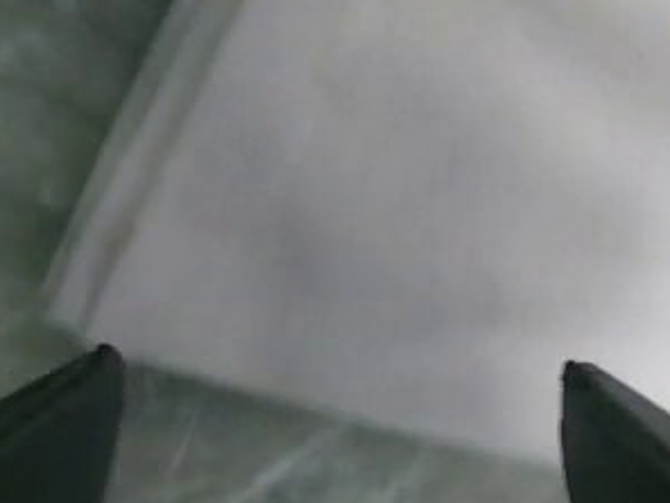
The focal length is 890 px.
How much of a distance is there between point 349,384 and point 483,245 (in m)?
0.041

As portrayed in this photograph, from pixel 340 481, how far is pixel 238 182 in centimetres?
7.9

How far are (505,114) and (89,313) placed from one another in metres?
0.087

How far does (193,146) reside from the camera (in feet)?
0.515

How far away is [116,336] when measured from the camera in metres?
0.172

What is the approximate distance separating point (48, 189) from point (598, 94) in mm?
103

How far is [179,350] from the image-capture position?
0.579ft

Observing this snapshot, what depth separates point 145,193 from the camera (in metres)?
0.159

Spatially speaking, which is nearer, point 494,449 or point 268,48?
point 268,48

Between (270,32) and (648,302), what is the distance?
0.106 m

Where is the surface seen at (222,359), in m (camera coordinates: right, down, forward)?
(-0.023, 0.022, 0.180)

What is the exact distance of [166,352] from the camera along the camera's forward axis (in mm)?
176

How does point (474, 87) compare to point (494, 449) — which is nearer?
point (474, 87)

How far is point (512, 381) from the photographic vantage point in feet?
0.658

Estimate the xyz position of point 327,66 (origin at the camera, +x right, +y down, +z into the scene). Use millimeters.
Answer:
(-1, -32, 156)

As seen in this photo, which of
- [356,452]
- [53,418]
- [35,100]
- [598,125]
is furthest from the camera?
[356,452]

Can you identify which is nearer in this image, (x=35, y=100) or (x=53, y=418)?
(x=53, y=418)

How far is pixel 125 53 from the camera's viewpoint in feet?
0.482

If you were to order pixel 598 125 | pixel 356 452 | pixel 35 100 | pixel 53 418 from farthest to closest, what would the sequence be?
pixel 356 452 → pixel 598 125 → pixel 35 100 → pixel 53 418

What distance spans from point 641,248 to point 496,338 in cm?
3.7

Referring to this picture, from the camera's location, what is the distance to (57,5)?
0.463ft

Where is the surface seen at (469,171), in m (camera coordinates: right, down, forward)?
(0.026, -0.016, 0.172)

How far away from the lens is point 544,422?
0.684ft
